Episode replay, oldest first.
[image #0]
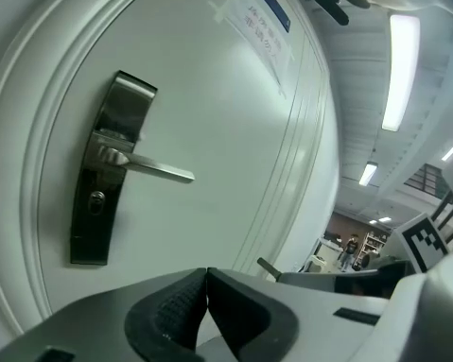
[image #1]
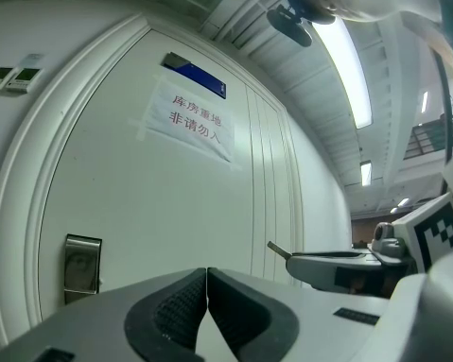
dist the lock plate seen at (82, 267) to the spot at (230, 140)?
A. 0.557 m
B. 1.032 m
A.
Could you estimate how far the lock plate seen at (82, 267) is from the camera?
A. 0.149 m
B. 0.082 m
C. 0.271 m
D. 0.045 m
A.
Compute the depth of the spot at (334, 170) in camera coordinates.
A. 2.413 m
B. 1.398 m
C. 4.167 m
A.
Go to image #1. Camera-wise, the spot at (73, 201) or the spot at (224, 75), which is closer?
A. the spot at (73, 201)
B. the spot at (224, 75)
A.
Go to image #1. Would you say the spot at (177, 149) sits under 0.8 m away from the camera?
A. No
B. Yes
B.
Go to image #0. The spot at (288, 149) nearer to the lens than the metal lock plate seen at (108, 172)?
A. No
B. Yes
A.
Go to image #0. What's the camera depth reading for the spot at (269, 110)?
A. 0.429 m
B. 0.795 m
A.
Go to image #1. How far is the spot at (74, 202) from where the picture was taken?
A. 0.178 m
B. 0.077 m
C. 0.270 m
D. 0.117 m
A.
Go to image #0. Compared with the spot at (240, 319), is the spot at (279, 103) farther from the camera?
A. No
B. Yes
B.
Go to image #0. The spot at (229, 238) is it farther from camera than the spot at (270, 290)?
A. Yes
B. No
A.
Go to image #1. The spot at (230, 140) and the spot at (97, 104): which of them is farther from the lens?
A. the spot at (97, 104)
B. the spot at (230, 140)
B.
